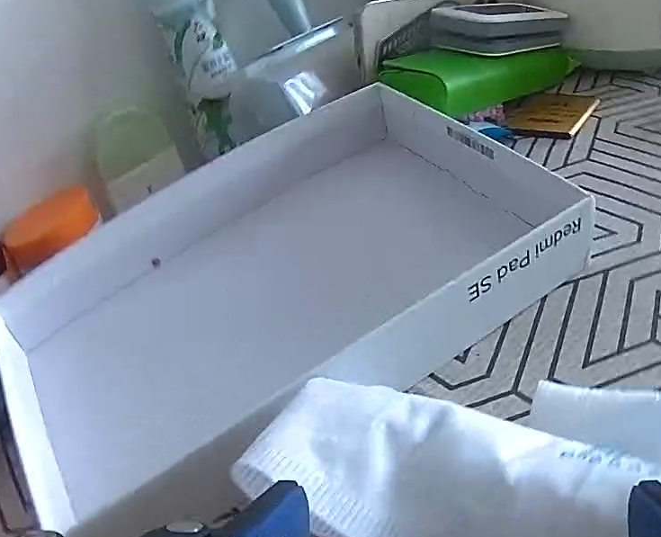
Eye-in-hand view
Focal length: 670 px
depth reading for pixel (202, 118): 18 in.
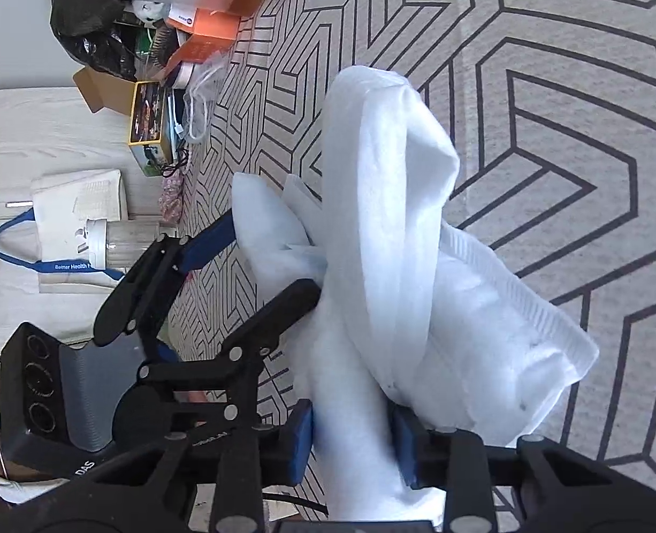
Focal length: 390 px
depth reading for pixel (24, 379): 6 in.
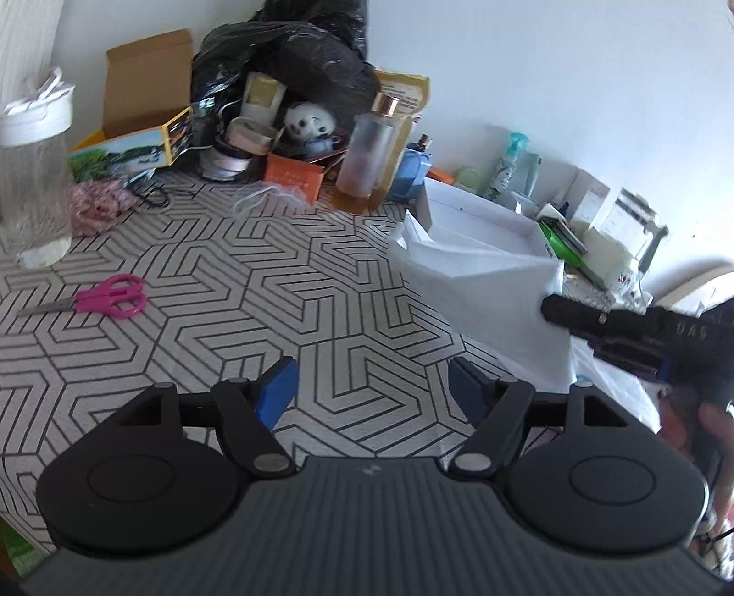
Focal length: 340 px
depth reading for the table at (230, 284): 12 in.
